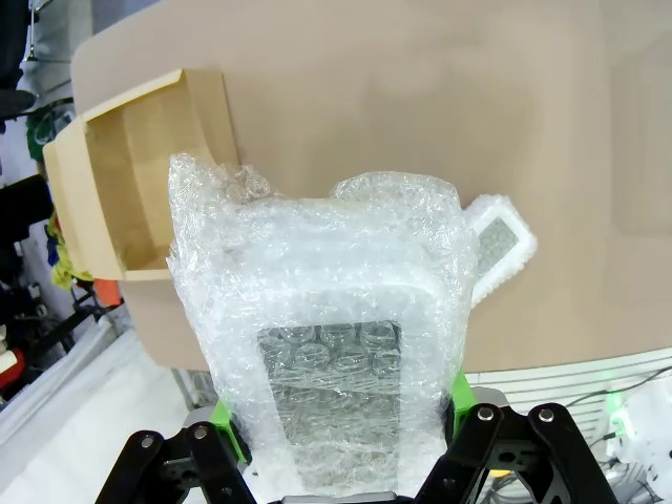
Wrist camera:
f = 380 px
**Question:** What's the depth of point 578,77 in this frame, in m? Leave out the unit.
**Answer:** 0.351

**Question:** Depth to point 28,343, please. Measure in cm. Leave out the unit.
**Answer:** 195.0

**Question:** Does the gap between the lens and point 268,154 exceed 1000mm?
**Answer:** No

